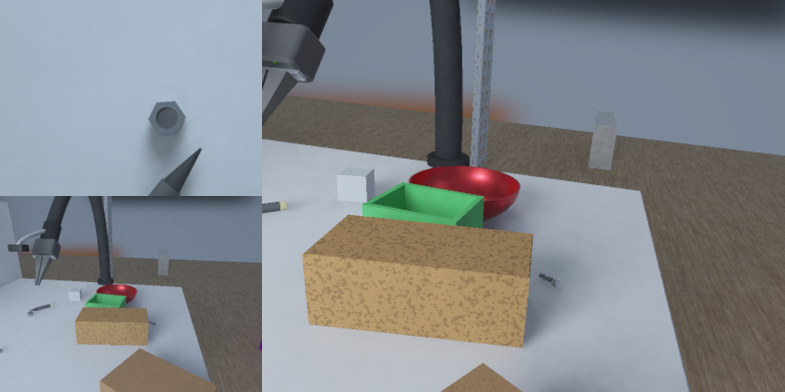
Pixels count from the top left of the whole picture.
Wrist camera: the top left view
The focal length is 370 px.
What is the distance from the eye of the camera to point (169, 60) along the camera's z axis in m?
0.230

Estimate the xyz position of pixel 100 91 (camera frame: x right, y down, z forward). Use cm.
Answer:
(-1.9, -0.4, 23.4)

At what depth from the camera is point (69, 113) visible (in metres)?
0.236

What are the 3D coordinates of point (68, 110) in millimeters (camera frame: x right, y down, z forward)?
(-39, 8, 236)

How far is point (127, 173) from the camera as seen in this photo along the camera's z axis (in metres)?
0.224

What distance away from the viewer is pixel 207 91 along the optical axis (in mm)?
223

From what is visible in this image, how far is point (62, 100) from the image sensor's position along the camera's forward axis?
0.779 feet

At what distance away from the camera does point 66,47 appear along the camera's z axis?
243 mm

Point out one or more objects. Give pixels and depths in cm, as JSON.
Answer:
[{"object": "marker", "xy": [162, 195], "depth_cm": 20.5}, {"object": "nut", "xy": [158, 110], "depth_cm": 21.6}]

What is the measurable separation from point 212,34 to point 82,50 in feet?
0.276

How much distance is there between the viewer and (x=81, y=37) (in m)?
0.242

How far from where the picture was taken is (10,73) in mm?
246
